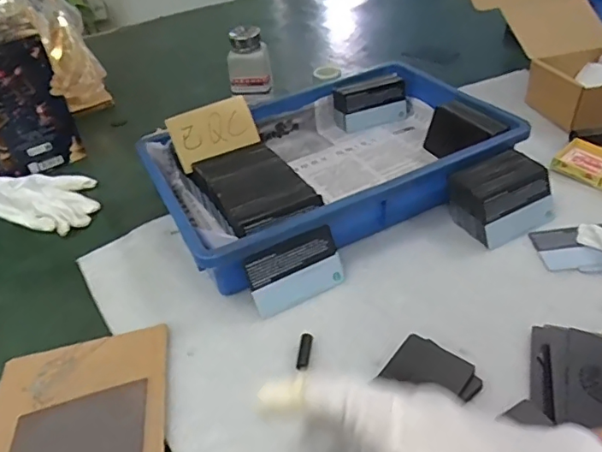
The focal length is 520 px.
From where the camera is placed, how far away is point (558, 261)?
47.6cm

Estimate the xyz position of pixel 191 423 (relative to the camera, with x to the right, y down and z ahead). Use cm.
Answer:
(-8.1, 14.5, 38.3)

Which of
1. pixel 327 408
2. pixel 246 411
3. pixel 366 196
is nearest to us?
pixel 327 408

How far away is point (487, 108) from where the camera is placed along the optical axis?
1.900ft

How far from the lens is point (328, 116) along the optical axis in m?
0.679

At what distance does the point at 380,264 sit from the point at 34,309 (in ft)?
1.070

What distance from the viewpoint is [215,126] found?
22.20 inches

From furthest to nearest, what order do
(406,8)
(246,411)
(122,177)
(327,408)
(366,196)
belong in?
(406,8) > (122,177) > (366,196) > (246,411) > (327,408)

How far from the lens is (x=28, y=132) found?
2.089ft

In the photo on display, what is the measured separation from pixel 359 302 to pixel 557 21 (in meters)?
0.545

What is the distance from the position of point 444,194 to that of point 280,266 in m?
0.189

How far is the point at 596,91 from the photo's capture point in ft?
2.071

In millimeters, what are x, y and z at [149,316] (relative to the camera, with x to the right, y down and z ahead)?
(-135, 81, 464)

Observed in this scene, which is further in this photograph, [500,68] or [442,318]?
[500,68]

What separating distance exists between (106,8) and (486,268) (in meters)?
1.706

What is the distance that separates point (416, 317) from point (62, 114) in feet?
1.634

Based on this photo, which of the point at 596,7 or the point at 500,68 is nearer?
the point at 596,7

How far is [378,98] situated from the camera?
0.647m

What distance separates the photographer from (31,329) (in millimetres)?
468

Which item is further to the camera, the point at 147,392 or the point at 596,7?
the point at 596,7

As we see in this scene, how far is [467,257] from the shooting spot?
0.491 meters

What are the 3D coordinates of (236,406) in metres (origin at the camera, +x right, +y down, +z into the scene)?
(-0.048, 0.135, 0.388)

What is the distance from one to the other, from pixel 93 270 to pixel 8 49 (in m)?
0.281
